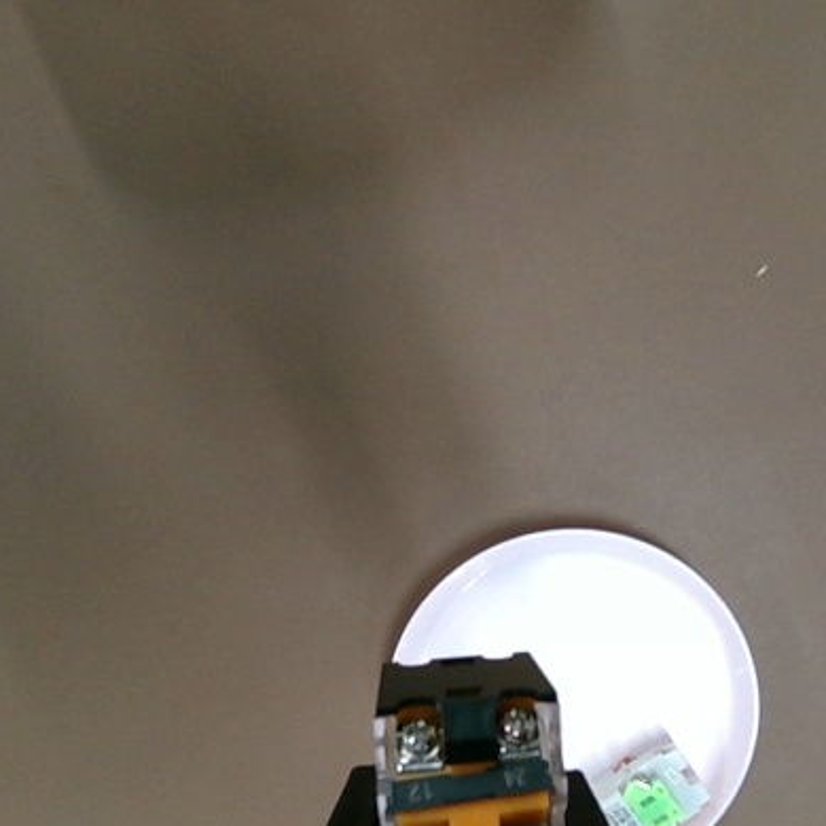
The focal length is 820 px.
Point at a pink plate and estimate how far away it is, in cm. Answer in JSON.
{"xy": [575, 638], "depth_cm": 41.0}
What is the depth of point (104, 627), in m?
0.41
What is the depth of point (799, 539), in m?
0.41
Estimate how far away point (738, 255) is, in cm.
39.5
